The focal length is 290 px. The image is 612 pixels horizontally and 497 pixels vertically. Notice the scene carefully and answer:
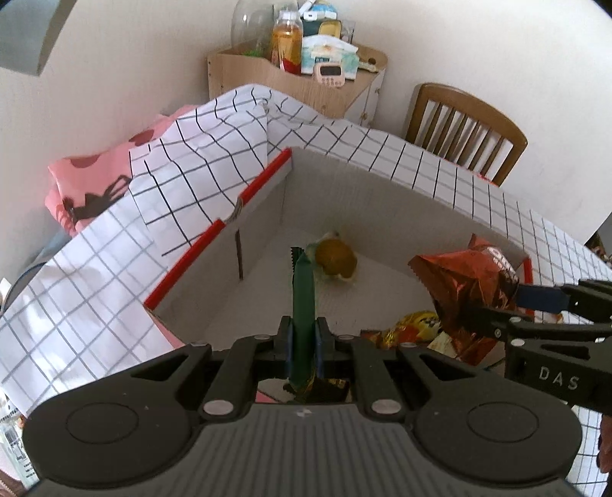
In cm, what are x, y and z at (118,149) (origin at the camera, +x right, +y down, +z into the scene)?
(-33.1, -18.9, 41.3)

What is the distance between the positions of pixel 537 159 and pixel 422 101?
557 mm

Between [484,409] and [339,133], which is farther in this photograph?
[339,133]

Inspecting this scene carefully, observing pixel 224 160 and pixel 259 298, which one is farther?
pixel 224 160

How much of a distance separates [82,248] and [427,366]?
0.35 m

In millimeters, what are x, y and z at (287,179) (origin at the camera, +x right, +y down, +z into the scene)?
(-16, -80, 298)

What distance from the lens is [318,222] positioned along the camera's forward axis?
1.081 feet

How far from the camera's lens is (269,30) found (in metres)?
0.50

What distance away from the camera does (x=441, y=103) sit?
873 millimetres

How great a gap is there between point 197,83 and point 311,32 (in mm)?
348

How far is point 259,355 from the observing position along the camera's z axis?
94 millimetres

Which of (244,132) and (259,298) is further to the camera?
(244,132)

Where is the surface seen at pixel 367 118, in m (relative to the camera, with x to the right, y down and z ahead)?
(0.224, -0.469, 0.891)

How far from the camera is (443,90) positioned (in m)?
0.82

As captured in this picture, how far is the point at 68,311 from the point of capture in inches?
8.52

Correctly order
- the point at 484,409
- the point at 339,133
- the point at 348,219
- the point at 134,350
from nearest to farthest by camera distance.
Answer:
the point at 484,409 < the point at 134,350 < the point at 348,219 < the point at 339,133

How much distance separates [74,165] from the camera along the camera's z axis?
33.9 centimetres

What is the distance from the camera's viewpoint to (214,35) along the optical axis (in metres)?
0.50

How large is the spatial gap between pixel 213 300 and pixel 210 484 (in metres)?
0.22

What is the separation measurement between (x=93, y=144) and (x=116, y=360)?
388 millimetres

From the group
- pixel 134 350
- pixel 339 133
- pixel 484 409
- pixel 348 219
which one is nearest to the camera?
pixel 484 409

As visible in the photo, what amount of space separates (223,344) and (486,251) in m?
0.24

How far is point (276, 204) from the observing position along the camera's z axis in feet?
0.98
